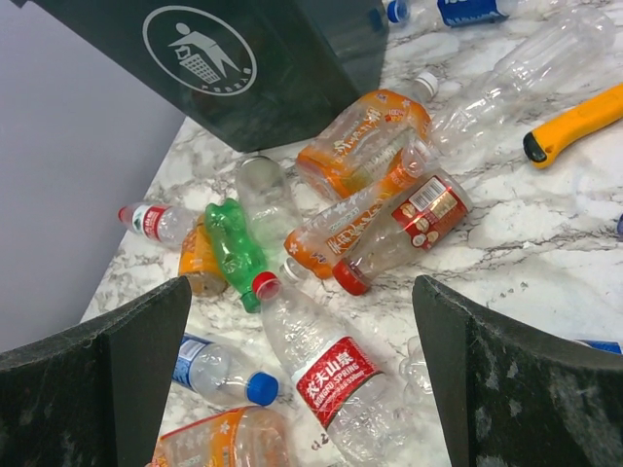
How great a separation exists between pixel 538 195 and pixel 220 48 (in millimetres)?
365

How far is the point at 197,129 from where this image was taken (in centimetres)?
80.4

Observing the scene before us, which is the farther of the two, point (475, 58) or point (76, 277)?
point (76, 277)

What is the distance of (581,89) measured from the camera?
37.1 cm

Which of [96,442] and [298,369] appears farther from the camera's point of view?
[298,369]

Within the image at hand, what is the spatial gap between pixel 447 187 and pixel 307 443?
277 millimetres

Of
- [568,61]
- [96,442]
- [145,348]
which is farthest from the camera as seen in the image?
[568,61]

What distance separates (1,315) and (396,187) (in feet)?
2.392

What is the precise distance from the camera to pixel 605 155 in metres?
0.332

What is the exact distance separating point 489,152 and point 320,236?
0.198m

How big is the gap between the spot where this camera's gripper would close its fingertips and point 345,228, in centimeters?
22.6

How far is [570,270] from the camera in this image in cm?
30.7

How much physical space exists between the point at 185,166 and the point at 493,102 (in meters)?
0.572

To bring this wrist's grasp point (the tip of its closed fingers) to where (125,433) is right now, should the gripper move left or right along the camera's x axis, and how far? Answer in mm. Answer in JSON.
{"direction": "left", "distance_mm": 44}

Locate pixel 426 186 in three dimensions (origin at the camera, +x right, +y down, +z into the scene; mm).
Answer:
(104, -47, 354)

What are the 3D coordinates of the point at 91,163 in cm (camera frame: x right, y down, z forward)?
(-44.6, -14.5, 75.8)

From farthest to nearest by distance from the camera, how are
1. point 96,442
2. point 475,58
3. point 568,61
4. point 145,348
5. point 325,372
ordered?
point 475,58
point 568,61
point 325,372
point 145,348
point 96,442

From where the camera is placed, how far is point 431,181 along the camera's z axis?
35.3 cm

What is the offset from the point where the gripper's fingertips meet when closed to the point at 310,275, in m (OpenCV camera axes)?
(0.001, 0.028, 0.309)

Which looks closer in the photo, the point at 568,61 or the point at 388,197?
the point at 388,197

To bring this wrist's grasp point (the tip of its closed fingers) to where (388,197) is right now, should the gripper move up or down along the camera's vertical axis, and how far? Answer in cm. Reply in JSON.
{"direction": "up", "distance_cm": 5.3}

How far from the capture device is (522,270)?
0.328 metres

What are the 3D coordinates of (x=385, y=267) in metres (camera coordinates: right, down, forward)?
(0.070, 0.030, 0.375)

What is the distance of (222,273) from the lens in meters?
0.478

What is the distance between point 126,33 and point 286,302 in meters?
0.354

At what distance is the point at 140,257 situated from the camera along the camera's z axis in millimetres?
701

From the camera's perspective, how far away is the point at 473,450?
93 mm
